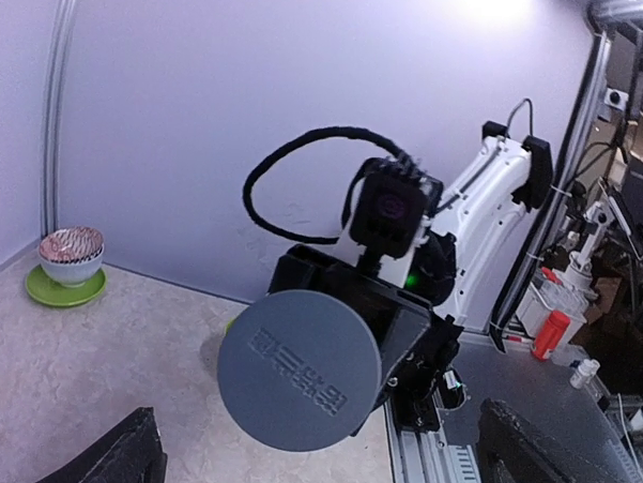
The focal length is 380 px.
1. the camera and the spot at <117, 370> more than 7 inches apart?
yes
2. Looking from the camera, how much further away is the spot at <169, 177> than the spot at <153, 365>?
8.0 inches
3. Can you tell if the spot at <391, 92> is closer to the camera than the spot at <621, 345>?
yes
